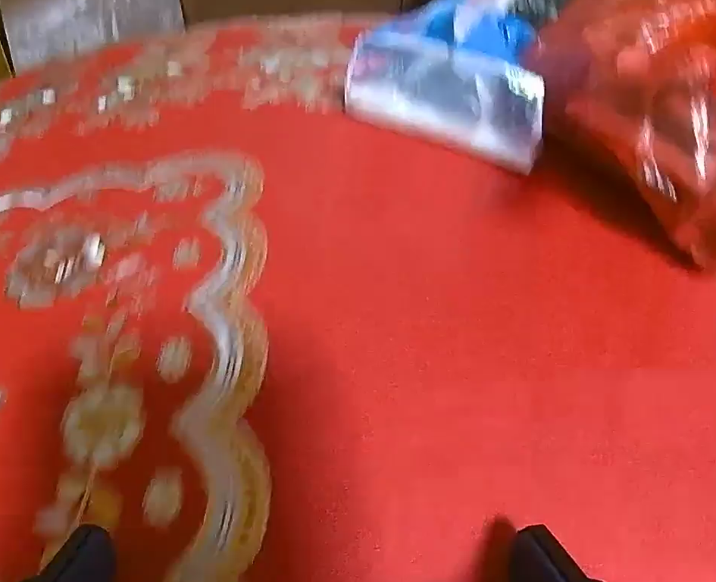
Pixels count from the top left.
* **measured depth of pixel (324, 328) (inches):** 5.7
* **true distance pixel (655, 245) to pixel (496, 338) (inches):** 4.7
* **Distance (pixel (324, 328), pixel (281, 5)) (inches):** 27.3
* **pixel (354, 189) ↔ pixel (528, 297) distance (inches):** 3.2
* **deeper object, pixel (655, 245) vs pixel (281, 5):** pixel (281, 5)
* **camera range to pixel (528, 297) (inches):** 6.4
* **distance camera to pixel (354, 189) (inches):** 7.6
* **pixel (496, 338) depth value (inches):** 5.9
